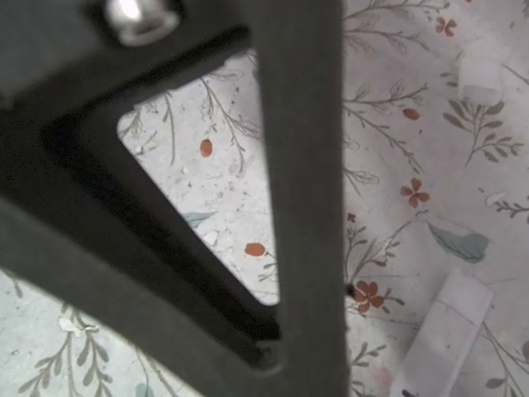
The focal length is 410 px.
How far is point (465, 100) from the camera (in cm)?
20.4
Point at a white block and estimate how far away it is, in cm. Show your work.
Location: (424, 380)
Edge pixels: (418, 332), (466, 357)
Apparent size = √((466 - 418)² + (357 - 332)²) = 54 px
True size ≈ 2.0 cm
Distance = focal length × true size / apparent size = 410 × 2.0 / 54 = 15.2 cm
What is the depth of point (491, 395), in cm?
16.2
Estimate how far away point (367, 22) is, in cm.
21.5
